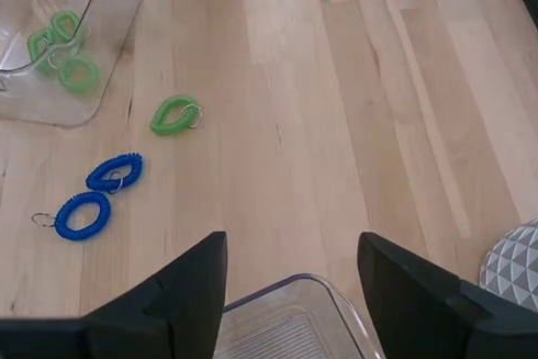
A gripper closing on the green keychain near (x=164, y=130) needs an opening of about 6 cm.
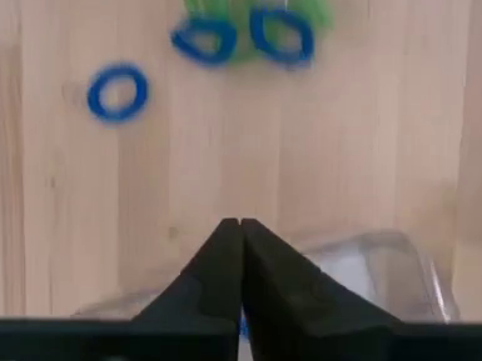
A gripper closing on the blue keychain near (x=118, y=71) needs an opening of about 5 cm.
